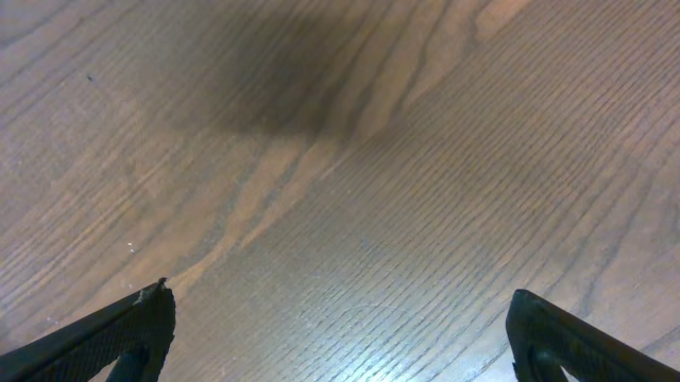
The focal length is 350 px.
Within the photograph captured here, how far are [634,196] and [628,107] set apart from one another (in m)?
0.06

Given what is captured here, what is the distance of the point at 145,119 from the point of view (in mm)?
255

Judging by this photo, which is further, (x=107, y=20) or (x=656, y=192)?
(x=107, y=20)

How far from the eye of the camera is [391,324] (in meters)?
0.23

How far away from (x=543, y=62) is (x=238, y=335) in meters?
0.28

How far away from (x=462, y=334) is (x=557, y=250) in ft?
0.27

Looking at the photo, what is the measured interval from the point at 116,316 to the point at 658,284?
295 millimetres

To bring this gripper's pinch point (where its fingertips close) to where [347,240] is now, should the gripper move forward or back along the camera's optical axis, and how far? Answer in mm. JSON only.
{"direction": "forward", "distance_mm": 142}

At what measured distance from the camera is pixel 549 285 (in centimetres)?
22.5

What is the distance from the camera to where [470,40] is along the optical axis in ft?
0.78

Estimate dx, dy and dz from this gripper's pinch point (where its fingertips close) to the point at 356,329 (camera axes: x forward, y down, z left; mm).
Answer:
(138, 60, -14)

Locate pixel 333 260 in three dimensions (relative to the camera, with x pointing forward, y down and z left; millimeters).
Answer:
(237, 49, 3)

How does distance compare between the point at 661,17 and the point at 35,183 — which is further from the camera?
the point at 35,183

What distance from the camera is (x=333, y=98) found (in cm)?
24.3

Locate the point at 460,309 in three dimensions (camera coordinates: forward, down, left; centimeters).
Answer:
(22.8, 8.0, -8.2)

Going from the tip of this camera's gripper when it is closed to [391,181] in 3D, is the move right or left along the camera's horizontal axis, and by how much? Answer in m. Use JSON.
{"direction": "right", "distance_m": 0.038}

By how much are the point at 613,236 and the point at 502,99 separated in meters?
0.12

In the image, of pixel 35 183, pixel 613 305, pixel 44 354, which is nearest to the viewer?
pixel 44 354

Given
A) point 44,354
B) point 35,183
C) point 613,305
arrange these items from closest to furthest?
point 44,354 → point 613,305 → point 35,183

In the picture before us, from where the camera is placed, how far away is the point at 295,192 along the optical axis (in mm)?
242

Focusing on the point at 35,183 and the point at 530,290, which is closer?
the point at 530,290

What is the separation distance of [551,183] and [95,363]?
25.2 cm

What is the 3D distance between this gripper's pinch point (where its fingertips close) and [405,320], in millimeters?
153

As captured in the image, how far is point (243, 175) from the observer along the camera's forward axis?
246mm

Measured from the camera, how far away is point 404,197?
0.772 ft

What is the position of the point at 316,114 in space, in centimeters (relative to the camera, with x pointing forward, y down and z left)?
(24.4, -5.3, 1.5)

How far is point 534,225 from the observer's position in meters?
0.23
